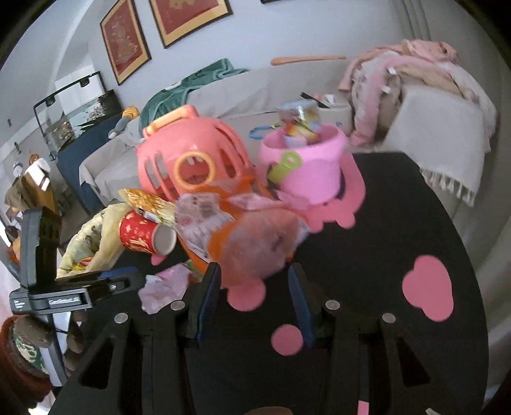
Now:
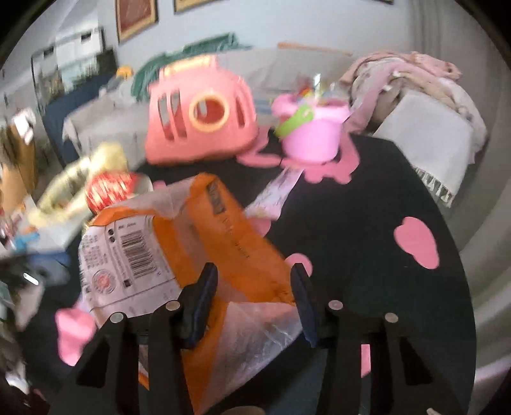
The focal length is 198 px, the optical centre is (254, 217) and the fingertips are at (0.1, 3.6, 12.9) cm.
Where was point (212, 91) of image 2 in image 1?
[194, 148]
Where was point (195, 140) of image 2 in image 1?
[188, 199]
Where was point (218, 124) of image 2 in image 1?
[207, 181]
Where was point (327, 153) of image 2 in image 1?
[326, 192]
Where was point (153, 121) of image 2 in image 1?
[144, 183]
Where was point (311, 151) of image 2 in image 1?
[308, 194]
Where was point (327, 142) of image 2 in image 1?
[325, 181]
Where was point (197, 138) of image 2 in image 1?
[188, 197]
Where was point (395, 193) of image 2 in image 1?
[406, 227]
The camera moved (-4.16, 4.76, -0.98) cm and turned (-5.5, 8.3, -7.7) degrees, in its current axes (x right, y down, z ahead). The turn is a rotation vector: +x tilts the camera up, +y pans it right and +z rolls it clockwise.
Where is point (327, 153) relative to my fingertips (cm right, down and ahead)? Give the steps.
Match in image 1: (326, 192)
Lens distortion: too large to triangulate
Depth ≈ 26.5 cm
Right of the camera ≈ 10.7 cm
Down from the camera ≈ -9.3 cm
From the fingertips = (right, down, depth) - fingertips = (10.7, -9.3, 26.5) - (0.1, 3.6, 12.9) = (10.6, -12.9, 13.6) cm
Between the fingers? no
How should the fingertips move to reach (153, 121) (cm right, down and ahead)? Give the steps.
Match in image 1: (144, 183)
Lens distortion: too large to triangulate
Depth ≈ 24.4 cm
Right of the camera ≈ -15.3 cm
Down from the camera ≈ -14.5 cm
From the fingertips = (right, down, depth) - fingertips = (-15.3, -14.5, 24.4) - (0.1, 3.6, 12.9) = (-15.4, -18.1, 11.5) cm
Between the fingers? no
